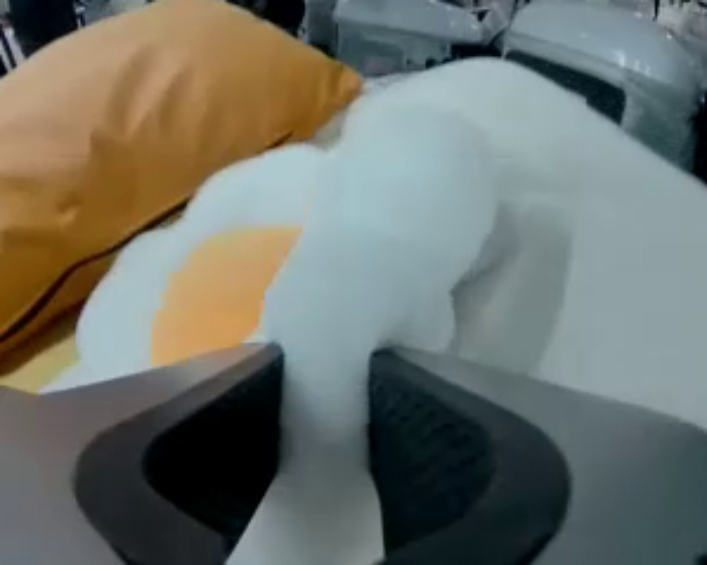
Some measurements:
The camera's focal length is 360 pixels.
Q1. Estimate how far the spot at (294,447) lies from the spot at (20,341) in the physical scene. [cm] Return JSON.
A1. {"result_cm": 32.3}

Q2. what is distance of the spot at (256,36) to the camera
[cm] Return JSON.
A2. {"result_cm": 28.5}

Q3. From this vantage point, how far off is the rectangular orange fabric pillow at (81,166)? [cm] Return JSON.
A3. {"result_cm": 23.5}

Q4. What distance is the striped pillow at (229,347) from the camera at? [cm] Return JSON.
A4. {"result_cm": null}

